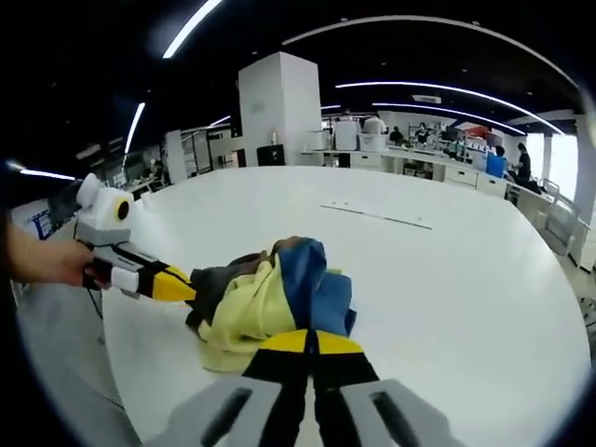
Query: Out of pixel x=314, y=248 and pixel x=410, y=123, which one is the farther away?
Result: pixel x=410, y=123
Query: Estimate how far pixel x=410, y=123 lies from pixel x=162, y=170 in the physical scene. (Unit: centimeters)
Result: about 792.5 cm
Query: please estimate depth for pixel x=268, y=142
(Unit: centimeters)
Result: about 265.0 cm
Query: Give the depth of pixel x=356, y=231 relative to the camera. (Unit: centimeters)
Result: about 38.3 cm
Query: Is it pixel x=162, y=170 or pixel x=367, y=334 that's closer to the camera?
Result: pixel x=367, y=334
Query: Range to pixel x=387, y=279, in centimeters?
Result: about 25.2 cm
